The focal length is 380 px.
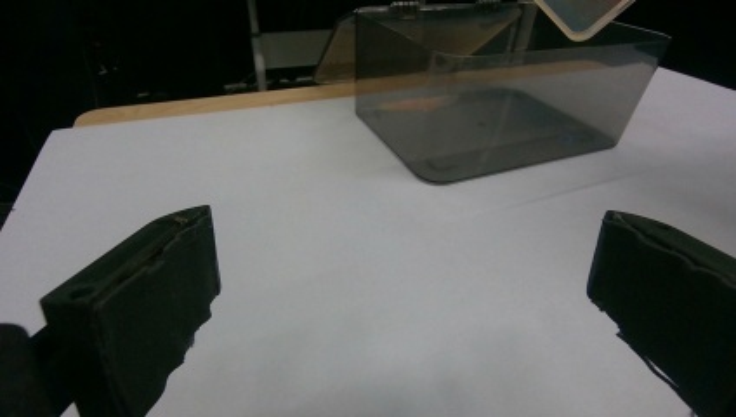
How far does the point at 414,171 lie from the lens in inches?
12.08

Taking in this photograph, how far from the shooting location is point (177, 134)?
34.9 cm

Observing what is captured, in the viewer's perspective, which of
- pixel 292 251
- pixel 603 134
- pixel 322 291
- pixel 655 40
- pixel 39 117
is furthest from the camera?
pixel 39 117

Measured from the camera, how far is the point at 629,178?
0.320 meters

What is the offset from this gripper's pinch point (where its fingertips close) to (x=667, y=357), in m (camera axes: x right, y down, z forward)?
(0.044, 0.019, -0.046)

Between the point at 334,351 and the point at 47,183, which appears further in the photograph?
the point at 47,183

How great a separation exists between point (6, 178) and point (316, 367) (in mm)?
1368

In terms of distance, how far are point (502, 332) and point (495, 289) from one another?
1.15 inches

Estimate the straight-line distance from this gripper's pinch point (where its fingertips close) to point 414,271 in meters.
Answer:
0.116

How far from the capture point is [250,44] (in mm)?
1596

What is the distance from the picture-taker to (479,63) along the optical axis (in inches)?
9.66

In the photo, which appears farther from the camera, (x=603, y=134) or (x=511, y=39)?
(x=511, y=39)

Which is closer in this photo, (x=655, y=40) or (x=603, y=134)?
(x=655, y=40)

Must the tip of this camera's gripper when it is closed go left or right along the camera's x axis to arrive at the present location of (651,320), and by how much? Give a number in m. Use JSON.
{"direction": "right", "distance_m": 0.043}

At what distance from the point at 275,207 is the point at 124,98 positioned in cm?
170.3

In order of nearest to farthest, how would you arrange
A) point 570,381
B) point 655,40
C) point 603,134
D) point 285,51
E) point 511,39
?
point 570,381 → point 655,40 → point 603,134 → point 511,39 → point 285,51

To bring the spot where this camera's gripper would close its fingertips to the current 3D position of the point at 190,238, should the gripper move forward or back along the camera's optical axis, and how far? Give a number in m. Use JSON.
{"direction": "back", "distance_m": 0.040}

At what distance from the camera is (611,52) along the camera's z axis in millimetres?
286

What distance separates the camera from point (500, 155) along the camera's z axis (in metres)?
0.304

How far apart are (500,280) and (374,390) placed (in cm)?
10.0

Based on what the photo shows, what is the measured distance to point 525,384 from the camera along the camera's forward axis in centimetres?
17.2

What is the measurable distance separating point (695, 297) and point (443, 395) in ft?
0.413

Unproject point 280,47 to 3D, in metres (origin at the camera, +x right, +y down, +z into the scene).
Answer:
(-0.385, -0.706, 1.645)

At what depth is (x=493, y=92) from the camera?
26.4cm

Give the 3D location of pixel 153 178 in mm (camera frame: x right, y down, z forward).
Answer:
(-167, -24, 292)

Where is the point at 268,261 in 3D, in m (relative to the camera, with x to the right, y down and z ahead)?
(-0.060, 0.032, 0.227)
